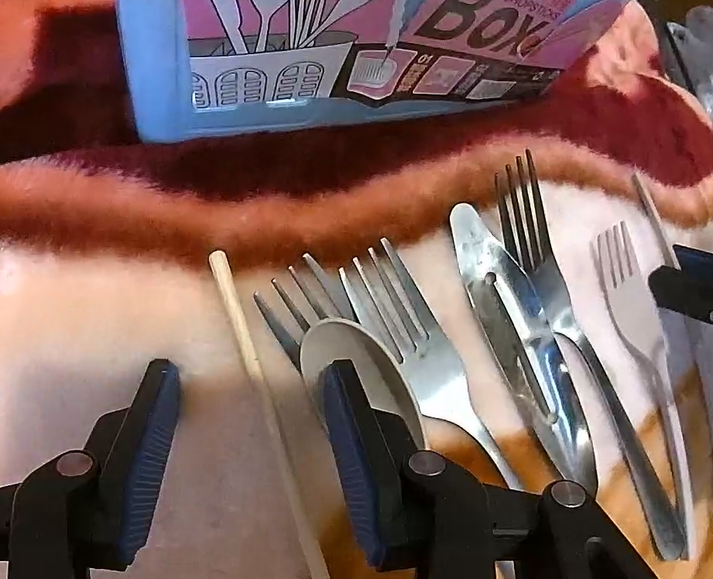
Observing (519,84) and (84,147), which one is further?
(519,84)

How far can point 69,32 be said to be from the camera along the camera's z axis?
129 millimetres

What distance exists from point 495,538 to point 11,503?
8.4 cm

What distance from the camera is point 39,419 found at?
3.98 inches

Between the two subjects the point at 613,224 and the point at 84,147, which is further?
the point at 613,224

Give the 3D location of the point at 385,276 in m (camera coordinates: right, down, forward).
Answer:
(0.009, -0.004, 0.141)

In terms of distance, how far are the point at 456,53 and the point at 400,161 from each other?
0.135 ft

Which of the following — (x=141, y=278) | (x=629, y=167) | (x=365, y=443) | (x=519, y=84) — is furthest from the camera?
(x=629, y=167)

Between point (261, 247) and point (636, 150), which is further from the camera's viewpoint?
point (636, 150)

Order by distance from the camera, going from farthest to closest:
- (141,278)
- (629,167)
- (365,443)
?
(629,167)
(141,278)
(365,443)

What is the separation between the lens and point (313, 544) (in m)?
0.12

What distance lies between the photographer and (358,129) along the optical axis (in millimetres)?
156

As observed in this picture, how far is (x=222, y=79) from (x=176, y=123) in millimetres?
26

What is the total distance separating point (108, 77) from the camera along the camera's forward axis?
13.2cm

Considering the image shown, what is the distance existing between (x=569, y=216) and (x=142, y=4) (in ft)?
0.55

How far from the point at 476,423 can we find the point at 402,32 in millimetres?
115

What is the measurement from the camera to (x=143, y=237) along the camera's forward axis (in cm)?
12.2

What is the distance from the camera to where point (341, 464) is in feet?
0.32

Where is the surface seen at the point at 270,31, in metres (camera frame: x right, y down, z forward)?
(-0.018, -0.062, 0.101)

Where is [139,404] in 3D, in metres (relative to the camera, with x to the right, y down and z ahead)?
(-0.045, 0.025, 0.092)

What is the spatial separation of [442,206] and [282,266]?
2.34 inches

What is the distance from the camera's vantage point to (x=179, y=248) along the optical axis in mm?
125

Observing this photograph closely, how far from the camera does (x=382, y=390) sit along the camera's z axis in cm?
13.1
